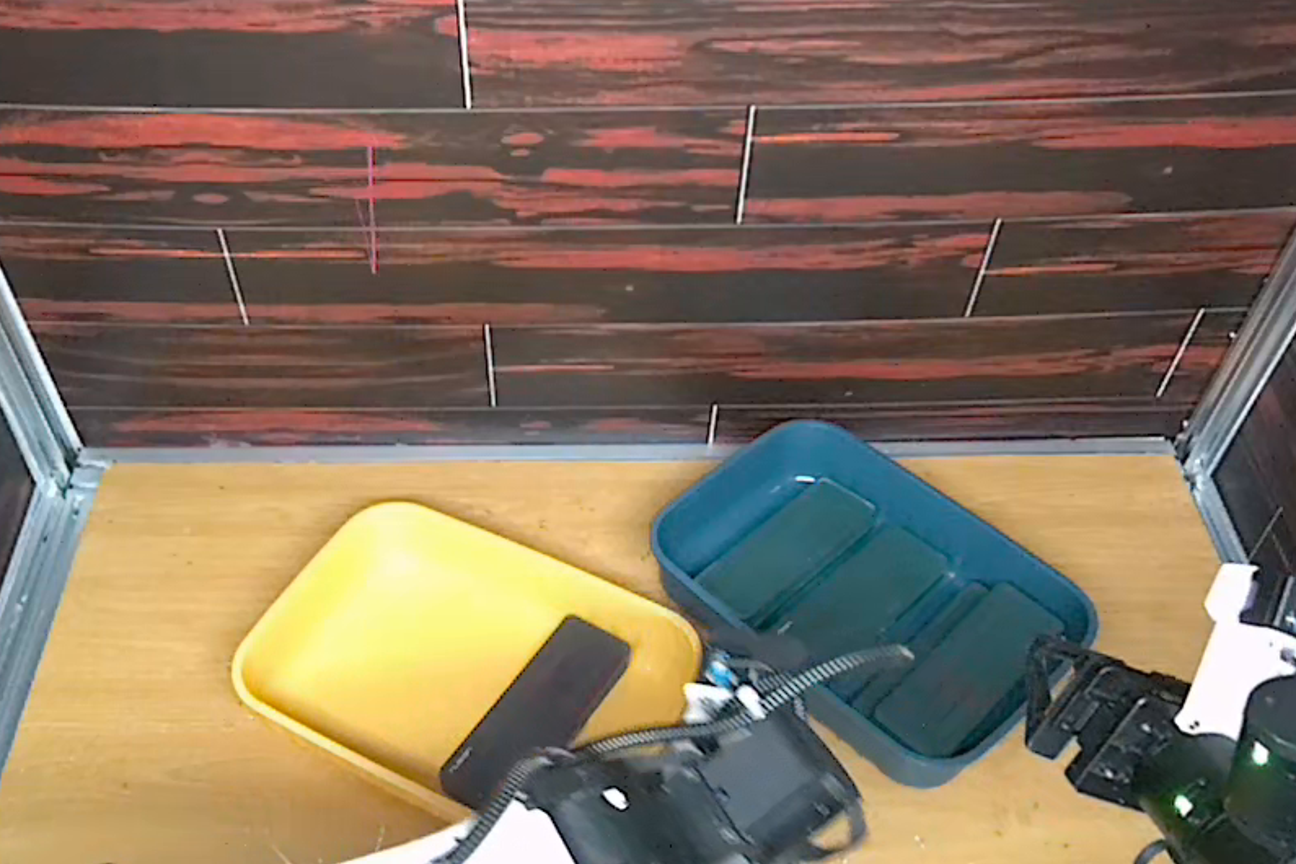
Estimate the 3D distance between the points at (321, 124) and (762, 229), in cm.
37.7
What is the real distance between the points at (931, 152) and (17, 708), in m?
0.91
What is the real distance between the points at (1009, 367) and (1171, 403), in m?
0.18
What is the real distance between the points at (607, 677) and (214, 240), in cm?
51.5
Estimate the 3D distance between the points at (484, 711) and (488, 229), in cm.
41.5
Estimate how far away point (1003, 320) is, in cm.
113.1
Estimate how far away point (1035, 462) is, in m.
1.22
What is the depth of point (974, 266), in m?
1.08
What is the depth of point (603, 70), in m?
0.93
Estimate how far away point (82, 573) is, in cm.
113.6
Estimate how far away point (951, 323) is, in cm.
111.8
